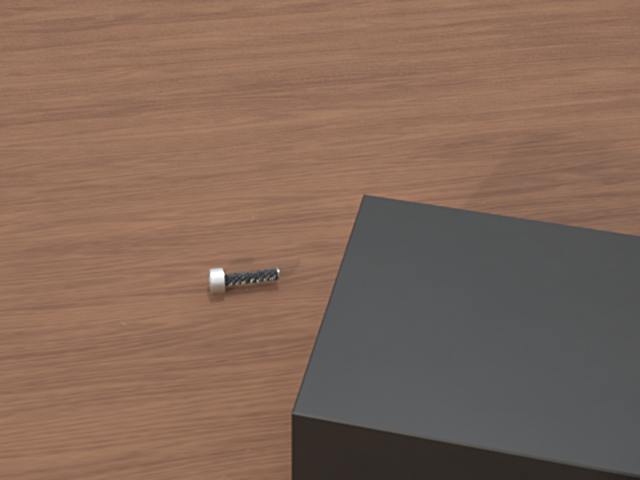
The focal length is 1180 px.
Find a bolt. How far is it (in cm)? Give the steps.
Location: (239, 278)
Edge pixels: (209, 281), (266, 281)
Apparent size = 266 - 209 = 57 px
Real size ≈ 3.4 cm
Distance = focal length × real size / apparent size = 1180 × 3.4 / 57 = 70.4 cm
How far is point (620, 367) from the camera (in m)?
0.519
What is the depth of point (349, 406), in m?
0.498
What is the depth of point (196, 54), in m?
0.901
